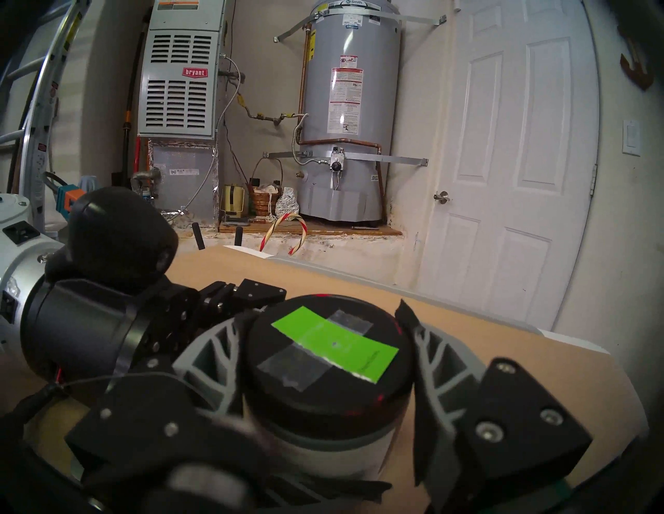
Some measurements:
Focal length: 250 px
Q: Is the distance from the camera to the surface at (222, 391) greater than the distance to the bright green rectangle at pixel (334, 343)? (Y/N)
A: N.
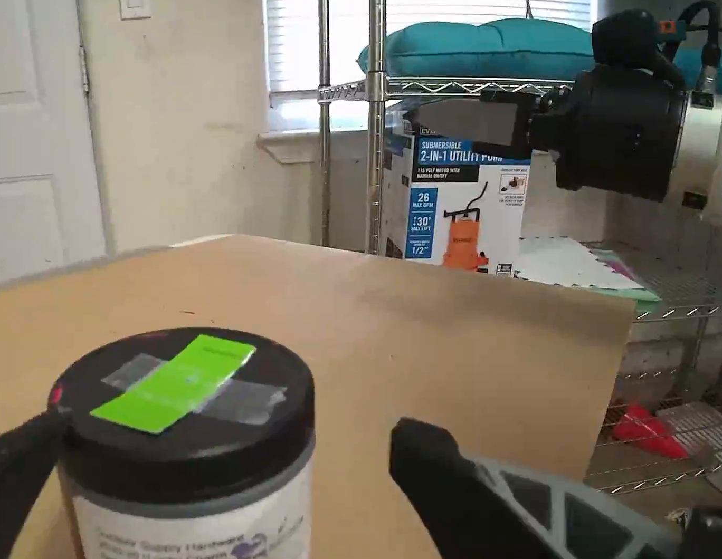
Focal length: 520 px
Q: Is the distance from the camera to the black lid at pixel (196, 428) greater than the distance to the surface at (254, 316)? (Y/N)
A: N.
